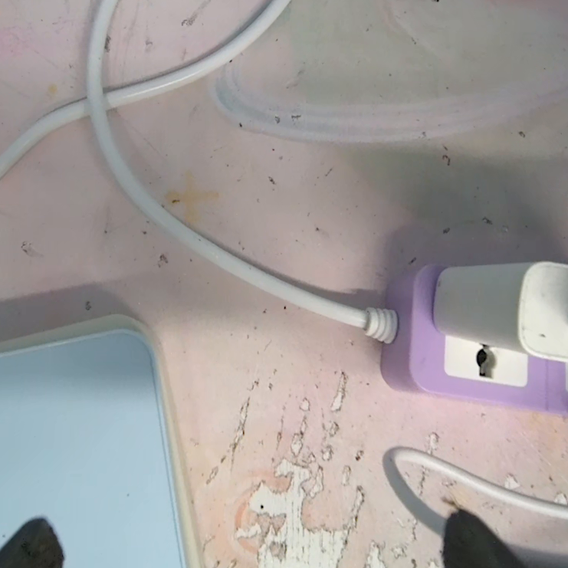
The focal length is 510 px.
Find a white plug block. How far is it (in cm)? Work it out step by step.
Pixel: (508, 307)
Endpoints: (547, 358), (562, 264)
Span in pixels = √((562 − 547)² + (358 − 264)²) = 95 px
True span ≈ 2.6 cm
Distance = focal length × true span / span in pixels = 510 × 2.6 / 95 = 14.0 cm
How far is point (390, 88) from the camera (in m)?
0.255
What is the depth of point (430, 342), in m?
0.200
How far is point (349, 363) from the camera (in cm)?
22.7
